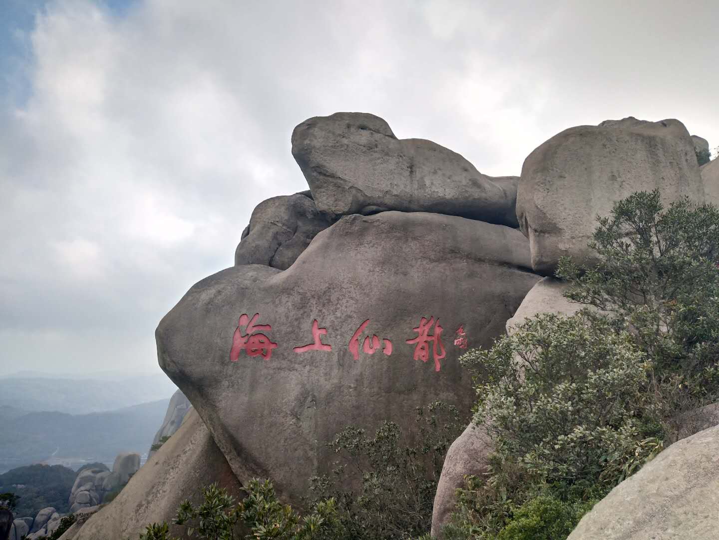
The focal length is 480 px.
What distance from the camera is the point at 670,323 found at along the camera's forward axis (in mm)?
5191

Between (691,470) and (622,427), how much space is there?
3.50 feet

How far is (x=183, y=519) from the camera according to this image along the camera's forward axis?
4.34 meters

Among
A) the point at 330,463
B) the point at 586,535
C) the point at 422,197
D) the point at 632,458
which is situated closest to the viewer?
the point at 586,535

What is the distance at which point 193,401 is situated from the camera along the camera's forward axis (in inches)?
313

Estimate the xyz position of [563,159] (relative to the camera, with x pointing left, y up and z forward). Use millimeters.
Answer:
(-3418, 1849, 7980)

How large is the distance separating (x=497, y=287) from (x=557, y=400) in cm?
545

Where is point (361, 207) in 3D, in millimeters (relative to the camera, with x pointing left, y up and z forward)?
(-36, 1290, 9906)

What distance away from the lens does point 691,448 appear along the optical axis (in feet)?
9.38

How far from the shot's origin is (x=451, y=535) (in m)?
4.54

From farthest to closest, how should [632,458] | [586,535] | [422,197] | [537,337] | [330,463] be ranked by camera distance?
[422,197]
[330,463]
[537,337]
[632,458]
[586,535]

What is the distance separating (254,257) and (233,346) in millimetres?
3352

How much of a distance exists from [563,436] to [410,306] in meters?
5.02

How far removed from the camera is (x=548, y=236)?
7664 mm

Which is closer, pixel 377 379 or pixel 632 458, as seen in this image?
pixel 632 458

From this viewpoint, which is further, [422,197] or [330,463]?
[422,197]

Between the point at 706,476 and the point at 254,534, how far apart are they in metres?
3.46

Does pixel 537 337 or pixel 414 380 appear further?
pixel 414 380

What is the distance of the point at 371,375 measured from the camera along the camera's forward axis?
8.10 meters

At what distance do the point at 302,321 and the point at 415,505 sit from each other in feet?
11.7

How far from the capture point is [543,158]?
8078 millimetres

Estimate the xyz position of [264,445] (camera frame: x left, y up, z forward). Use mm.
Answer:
(1476, -2737, 7445)

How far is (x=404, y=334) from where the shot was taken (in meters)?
8.46
